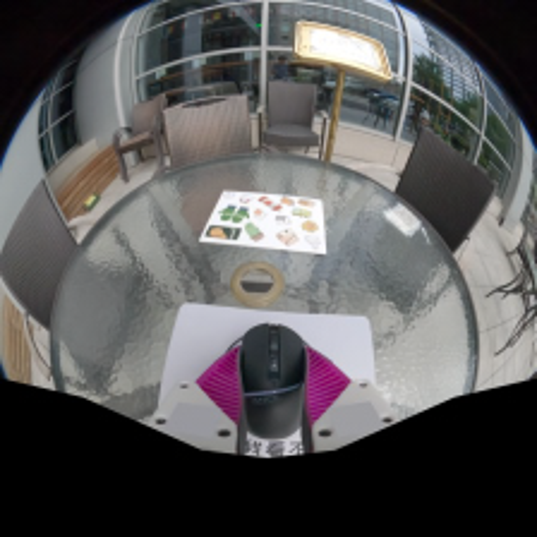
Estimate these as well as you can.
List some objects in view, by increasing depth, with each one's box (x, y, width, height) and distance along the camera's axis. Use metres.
1. white mouse pad: [158, 302, 218, 103], 0.255 m
2. beige tape roll: [230, 261, 55, 46], 0.286 m
3. white sticker sheet: [199, 192, 127, 62], 0.385 m
4. brown wicker chair: [161, 96, 91, 72], 0.973 m
5. brown wicker chair: [259, 82, 69, 76], 1.738 m
6. brown wicker chair: [113, 93, 55, 89], 1.862 m

